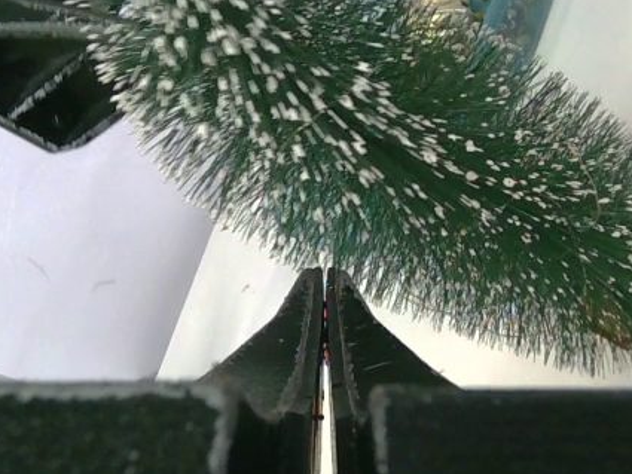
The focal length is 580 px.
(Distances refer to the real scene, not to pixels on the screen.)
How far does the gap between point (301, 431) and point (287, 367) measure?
0.117 feet

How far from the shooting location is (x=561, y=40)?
1.671ft

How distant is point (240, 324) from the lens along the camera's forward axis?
77.0 cm

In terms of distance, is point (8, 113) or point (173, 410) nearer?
point (173, 410)

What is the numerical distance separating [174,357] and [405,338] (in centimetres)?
47.8

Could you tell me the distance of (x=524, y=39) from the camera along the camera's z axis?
0.526 m

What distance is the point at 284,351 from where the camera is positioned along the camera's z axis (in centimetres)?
9.0

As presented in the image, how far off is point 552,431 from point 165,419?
22 millimetres

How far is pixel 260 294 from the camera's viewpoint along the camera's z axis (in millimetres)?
757

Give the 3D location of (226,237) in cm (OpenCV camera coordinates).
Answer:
(-13.8, -0.1, 90.8)

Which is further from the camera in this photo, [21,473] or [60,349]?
[60,349]

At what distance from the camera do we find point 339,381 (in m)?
0.080

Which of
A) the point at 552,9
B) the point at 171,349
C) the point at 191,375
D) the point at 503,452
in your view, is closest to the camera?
the point at 503,452

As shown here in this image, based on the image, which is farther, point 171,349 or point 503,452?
point 171,349

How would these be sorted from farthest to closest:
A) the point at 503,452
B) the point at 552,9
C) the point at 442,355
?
the point at 552,9
the point at 442,355
the point at 503,452

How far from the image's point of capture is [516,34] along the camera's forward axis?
0.521m

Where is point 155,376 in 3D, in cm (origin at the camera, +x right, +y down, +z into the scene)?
(-25.6, 22.2, 94.1)

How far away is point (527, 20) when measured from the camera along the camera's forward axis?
1.737ft

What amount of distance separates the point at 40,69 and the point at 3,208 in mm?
723

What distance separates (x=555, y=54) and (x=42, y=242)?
2.387 ft

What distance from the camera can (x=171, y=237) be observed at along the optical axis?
96.2cm

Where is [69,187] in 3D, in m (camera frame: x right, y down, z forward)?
(-0.369, -0.074, 0.874)
